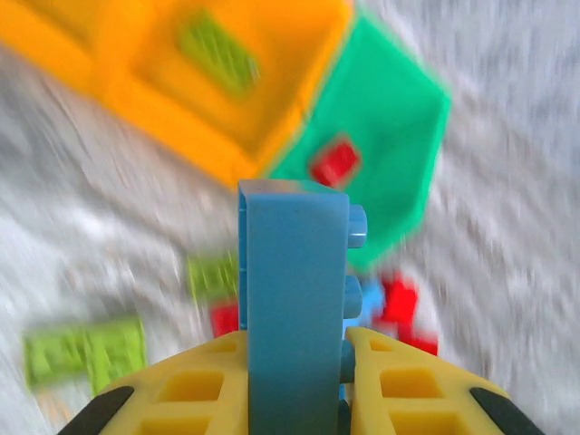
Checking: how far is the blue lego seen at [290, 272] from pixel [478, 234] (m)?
Straight line: 0.435 m.
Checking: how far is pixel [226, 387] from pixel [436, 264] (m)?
Straight line: 0.368 m.
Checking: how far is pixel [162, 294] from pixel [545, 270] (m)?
Straight line: 0.498 m.
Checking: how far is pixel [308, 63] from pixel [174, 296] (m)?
Straight line: 0.211 m.
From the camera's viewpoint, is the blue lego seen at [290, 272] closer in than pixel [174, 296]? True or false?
True
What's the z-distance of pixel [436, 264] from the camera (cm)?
Approximately 39.0 cm.
